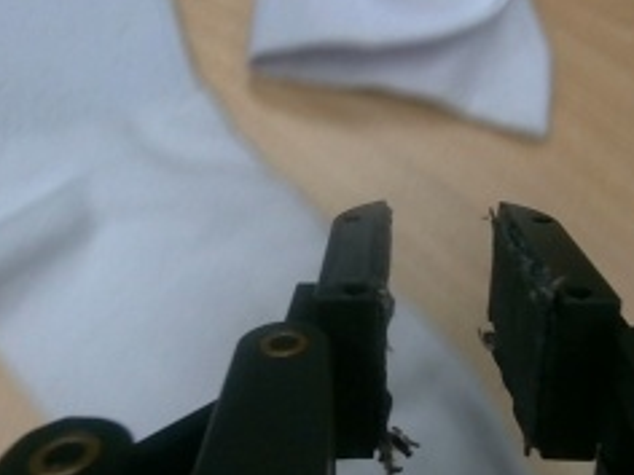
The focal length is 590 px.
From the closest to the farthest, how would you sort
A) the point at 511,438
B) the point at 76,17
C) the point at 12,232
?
the point at 511,438, the point at 12,232, the point at 76,17

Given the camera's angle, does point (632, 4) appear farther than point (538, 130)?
Yes

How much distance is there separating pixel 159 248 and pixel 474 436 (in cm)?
9.3

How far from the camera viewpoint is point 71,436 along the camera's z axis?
6.4cm

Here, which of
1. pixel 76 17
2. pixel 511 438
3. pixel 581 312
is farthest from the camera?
pixel 76 17

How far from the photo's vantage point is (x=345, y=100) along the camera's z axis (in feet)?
0.58

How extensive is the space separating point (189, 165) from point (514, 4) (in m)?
0.10

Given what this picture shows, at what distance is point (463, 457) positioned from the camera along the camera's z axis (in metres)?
0.14

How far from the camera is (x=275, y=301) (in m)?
0.15

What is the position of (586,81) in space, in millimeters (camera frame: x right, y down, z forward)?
(86, -50, 177)

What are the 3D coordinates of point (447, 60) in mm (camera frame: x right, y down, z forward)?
(38, -51, 164)

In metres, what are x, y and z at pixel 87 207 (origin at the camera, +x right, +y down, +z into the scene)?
(-0.060, -0.008, 0.162)

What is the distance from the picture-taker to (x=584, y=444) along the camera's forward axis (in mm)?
75

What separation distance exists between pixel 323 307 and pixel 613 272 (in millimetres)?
112

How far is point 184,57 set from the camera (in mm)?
182

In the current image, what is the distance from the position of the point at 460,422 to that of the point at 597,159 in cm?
8.9

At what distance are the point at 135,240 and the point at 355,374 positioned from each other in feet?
0.32

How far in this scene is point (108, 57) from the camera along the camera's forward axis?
7.15 inches

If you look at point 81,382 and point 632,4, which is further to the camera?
point 632,4

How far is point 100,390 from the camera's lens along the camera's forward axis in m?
0.15

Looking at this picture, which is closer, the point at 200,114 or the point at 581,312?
the point at 581,312

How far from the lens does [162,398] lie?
0.473 ft
